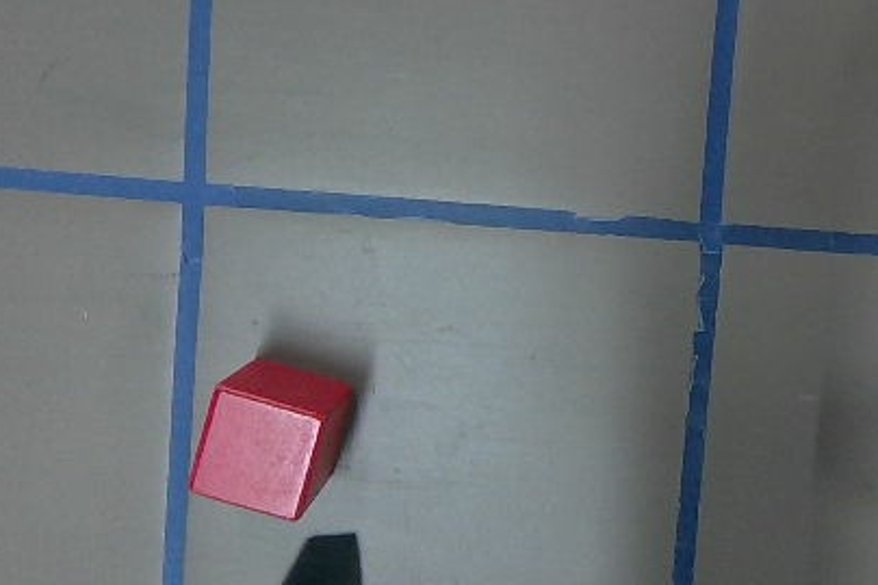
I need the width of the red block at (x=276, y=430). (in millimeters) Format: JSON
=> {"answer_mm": 60}
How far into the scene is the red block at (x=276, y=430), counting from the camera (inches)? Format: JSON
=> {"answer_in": 16.6}
